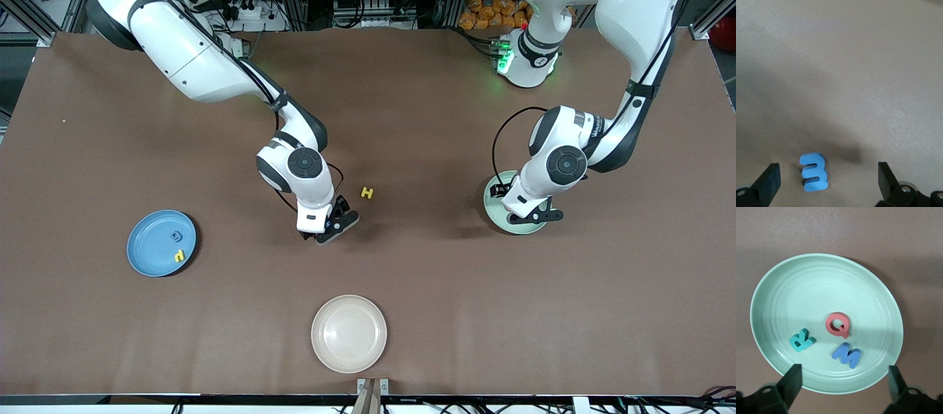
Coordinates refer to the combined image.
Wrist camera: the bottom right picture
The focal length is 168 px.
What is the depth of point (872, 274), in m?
0.18
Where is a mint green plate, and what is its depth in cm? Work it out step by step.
Position in the image: (781, 289)
Edge pixels: (758, 283), (895, 363)
Size in the image = sqrt((895 - 758)^2 + (363 - 283)^2) = 159 px
True size ≈ 19.5 cm
Distance = focal length * true size / size in the image = 168 * 19.5 / 159 = 20.6 cm
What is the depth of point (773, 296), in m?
0.22
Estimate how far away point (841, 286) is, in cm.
21.2
